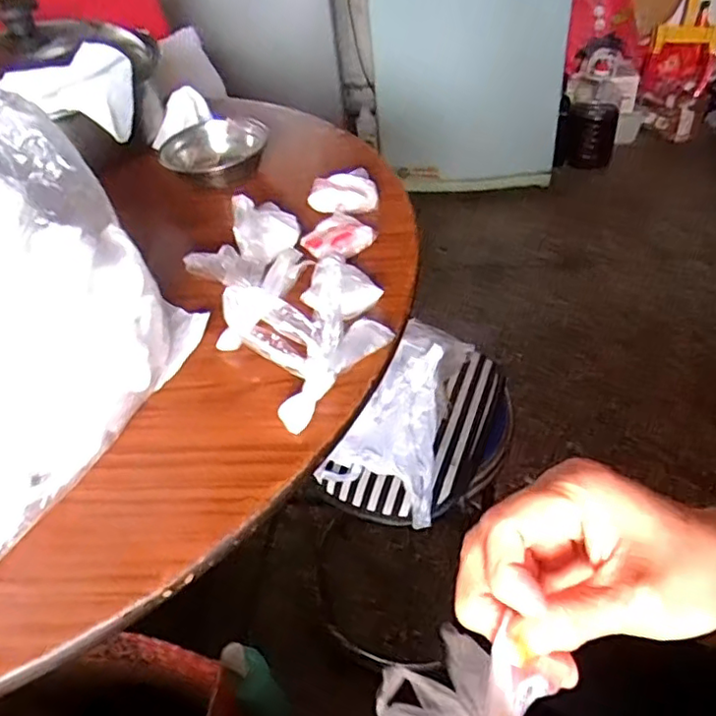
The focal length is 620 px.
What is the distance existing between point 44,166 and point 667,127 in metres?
2.37

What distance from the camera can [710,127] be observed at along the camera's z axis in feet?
7.38

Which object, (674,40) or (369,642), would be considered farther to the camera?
(674,40)

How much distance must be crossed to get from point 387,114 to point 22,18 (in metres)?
1.97

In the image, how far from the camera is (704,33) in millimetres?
2154

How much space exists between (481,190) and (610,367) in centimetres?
77.6

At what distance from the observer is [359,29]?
7.104 feet

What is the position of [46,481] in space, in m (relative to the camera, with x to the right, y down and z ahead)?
(-0.202, 0.080, 0.402)

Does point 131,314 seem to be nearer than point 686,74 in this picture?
Yes

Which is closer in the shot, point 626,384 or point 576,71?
point 626,384

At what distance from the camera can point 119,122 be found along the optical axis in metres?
0.69

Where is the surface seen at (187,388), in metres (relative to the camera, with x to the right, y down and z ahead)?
(-0.132, 0.024, 0.481)

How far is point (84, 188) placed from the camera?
0.41 meters

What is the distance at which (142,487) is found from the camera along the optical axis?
41.8 cm

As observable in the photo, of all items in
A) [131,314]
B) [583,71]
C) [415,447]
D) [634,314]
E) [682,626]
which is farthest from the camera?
[583,71]

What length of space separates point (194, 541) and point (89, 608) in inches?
2.64

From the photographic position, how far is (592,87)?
2126 millimetres

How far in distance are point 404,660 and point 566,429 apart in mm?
620

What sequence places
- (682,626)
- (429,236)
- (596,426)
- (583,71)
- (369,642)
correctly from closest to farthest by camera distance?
(682,626), (369,642), (596,426), (429,236), (583,71)

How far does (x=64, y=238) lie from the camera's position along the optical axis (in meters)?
0.39

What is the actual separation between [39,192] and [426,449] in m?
0.51

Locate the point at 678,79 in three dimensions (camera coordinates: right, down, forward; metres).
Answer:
(1.132, -0.986, 2.192)

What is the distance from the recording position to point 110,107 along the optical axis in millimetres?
666
